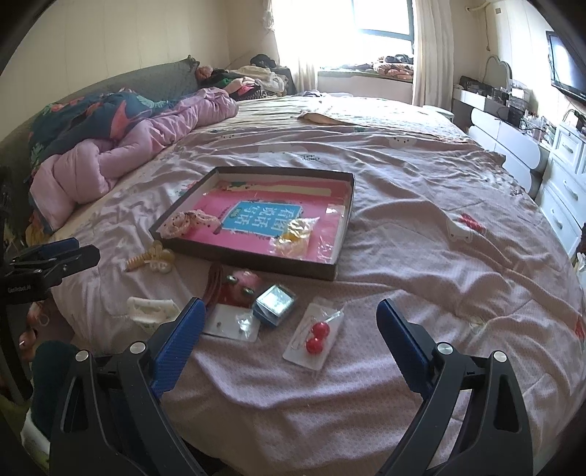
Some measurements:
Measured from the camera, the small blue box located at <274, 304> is 221 millimetres away.
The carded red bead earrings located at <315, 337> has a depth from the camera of 199 millimetres.
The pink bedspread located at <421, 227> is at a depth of 313 millimetres.
